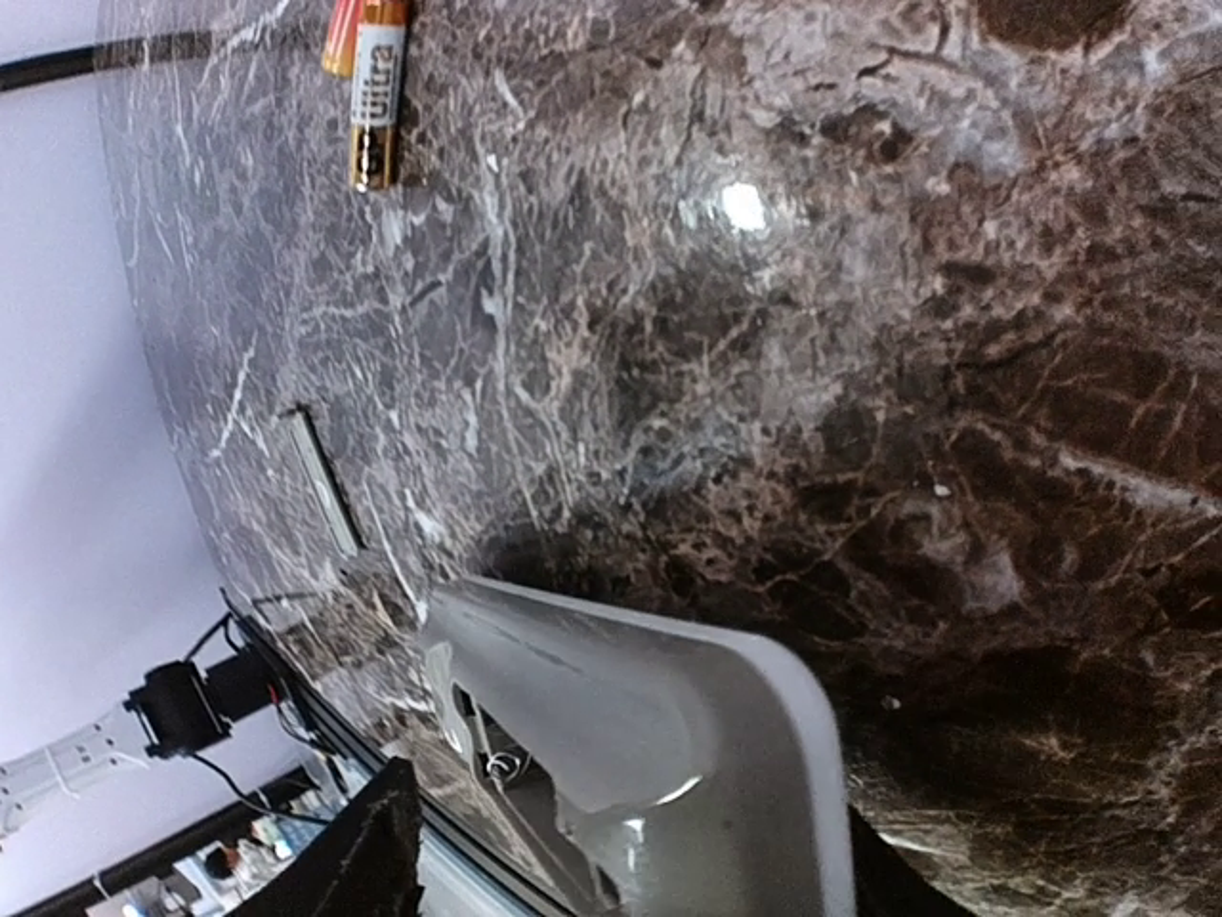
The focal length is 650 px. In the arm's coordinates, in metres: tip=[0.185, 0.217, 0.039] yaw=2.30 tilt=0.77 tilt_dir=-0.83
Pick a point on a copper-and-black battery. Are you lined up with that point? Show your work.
Copper-and-black battery: pixel (371, 39)
Where the gripper would land if lowered vertically: (717, 687)
Gap right in the picture: about -0.082 m
Gap up in the picture: about 0.117 m
Picture right, in the arm's axes = (cos(yaw), sin(yaw)) = (cos(2.30), sin(2.30)) = (-0.666, 0.746)
Picture up, in the arm's axes = (-sin(yaw), cos(yaw)) = (-0.746, -0.666)
Move = gap right * picture right + gap up * picture up = -0.082 * (-0.666, 0.746) + 0.117 * (-0.746, -0.666) = (-0.033, -0.139) m
Goal = tip + move = (0.185, 0.217) + (-0.033, -0.139) = (0.152, 0.078) m
Length of the move = sqrt((-0.033)^2 + (-0.139)^2) = 0.143 m
Lined up (within 0.02 m)? 0.143 >= 0.02, so no
